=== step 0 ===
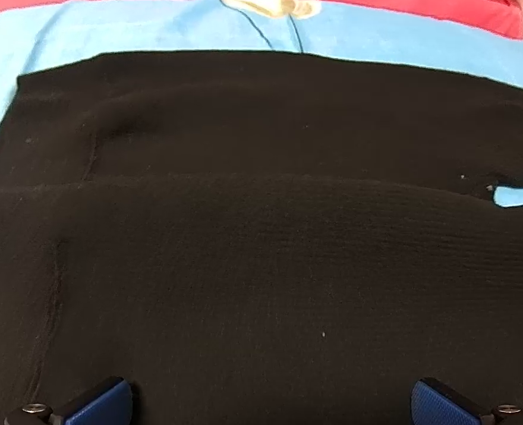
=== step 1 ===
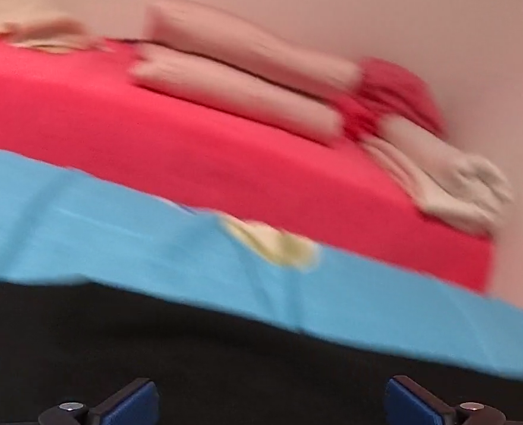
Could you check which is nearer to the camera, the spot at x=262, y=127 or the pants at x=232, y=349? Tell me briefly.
The pants at x=232, y=349, it seems.
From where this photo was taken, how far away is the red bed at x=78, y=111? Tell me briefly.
I'd say 782 mm.
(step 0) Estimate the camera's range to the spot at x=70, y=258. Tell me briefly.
165 mm, roughly.
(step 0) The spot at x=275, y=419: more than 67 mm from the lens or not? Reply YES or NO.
YES
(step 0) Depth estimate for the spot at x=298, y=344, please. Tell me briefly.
It's roughly 156 mm from the lens.
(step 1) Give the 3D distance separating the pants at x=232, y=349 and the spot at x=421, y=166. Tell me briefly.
About 906 mm apart.
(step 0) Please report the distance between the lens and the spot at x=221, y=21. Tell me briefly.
I'd say 382 mm.
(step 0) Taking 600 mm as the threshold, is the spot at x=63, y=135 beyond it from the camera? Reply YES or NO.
NO
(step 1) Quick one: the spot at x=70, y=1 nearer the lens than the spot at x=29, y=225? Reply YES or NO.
NO
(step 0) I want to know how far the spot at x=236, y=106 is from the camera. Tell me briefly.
Somewhere near 268 mm.
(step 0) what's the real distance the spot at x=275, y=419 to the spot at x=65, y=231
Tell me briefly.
The distance is about 109 mm.
